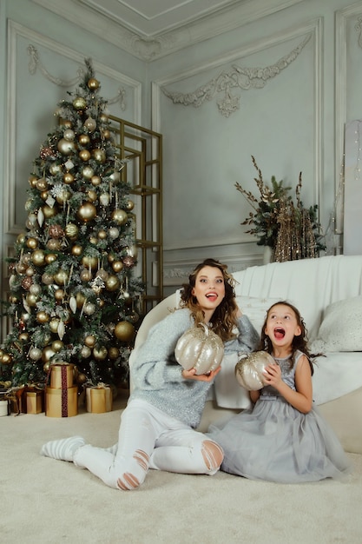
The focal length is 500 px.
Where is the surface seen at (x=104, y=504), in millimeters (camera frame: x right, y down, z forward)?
(-245, 745, 1601)

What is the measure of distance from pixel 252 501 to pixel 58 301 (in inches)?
82.6

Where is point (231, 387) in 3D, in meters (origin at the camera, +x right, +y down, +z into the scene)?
(0.24, 0.55, 2.38)

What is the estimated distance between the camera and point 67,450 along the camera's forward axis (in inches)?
79.6

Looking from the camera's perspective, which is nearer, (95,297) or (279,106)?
(95,297)

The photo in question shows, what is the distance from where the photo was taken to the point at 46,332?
331cm

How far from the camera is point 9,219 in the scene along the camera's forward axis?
3953 millimetres

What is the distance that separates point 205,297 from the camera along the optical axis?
6.82 feet

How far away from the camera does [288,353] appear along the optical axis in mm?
2104

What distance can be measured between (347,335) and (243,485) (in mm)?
1022

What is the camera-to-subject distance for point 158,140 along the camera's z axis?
199 inches

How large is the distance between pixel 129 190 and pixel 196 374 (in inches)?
86.3

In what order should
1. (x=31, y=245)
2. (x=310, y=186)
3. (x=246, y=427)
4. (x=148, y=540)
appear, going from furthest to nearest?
(x=310, y=186) > (x=31, y=245) > (x=246, y=427) > (x=148, y=540)

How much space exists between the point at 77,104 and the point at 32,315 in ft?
5.06

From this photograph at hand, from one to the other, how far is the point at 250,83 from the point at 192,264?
1723 mm

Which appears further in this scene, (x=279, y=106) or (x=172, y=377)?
(x=279, y=106)

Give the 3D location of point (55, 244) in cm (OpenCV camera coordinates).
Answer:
(-84, -18, 333)

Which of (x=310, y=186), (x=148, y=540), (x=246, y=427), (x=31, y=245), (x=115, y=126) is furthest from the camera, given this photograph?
(x=115, y=126)

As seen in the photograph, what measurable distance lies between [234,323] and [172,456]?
2.00 feet

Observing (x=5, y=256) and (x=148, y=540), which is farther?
(x=5, y=256)

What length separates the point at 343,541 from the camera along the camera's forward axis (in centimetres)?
134

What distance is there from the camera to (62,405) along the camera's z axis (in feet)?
9.91

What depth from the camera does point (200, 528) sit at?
4.67ft
